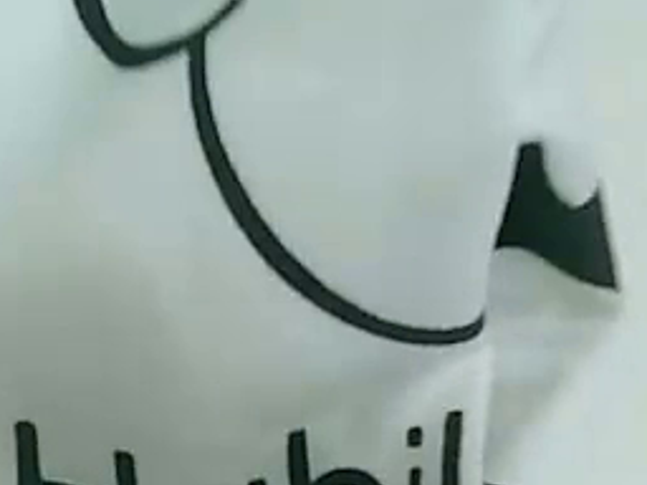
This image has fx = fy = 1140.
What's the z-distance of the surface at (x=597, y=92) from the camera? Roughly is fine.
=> 7 inches.
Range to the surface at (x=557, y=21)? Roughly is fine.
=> 7 inches.
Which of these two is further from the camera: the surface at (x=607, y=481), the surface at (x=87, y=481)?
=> The surface at (x=607, y=481).
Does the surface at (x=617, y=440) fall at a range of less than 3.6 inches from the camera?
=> No.
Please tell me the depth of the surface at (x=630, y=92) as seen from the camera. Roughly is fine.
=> 7 inches.
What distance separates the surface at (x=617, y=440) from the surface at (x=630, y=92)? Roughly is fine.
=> 2 inches.
